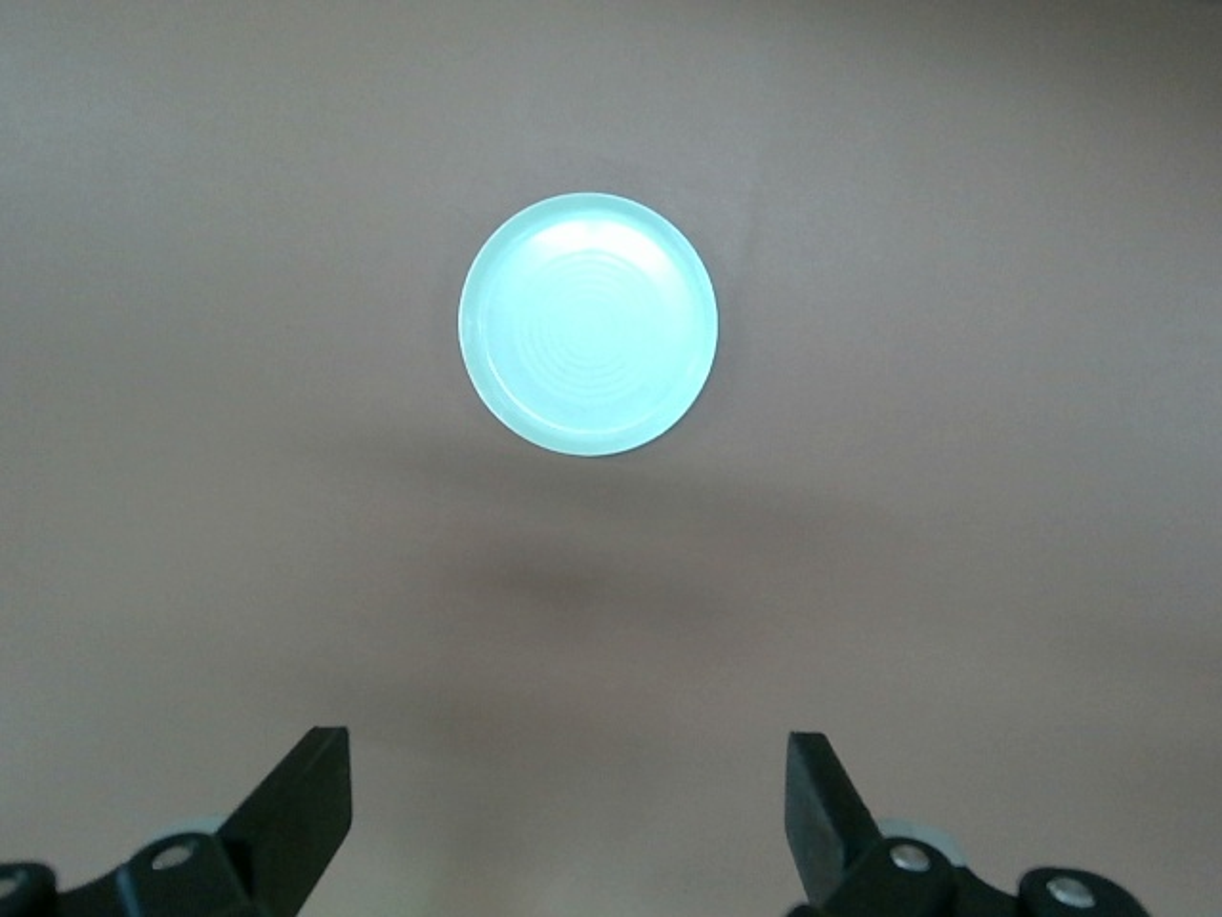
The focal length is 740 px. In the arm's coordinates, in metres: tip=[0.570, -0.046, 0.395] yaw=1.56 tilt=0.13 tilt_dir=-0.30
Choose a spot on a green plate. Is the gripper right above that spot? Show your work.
Green plate: at (589, 323)
Spot straight below the gripper: (623, 436)
Error right in the picture: about -0.024 m
Error up in the picture: about 0.084 m
Picture right, in the arm's axes = (cos(yaw), sin(yaw)) = (cos(1.56), sin(1.56)) = (0.011, 1.000)
Picture up, in the arm's axes = (-sin(yaw), cos(yaw)) = (-1.000, 0.011)
Move = error right * picture right + error up * picture up = -0.024 * (0.011, 1.000) + 0.084 * (-1.000, 0.011) = (-0.084, -0.023) m
Target = tip + move = (0.570, -0.046) + (-0.084, -0.023) = (0.486, -0.069) m
Distance to move = sqrt((-0.084)^2 + (-0.023)^2) = 0.087 m
Lined up (within 0.02 m)? 0.087 >= 0.02, so no
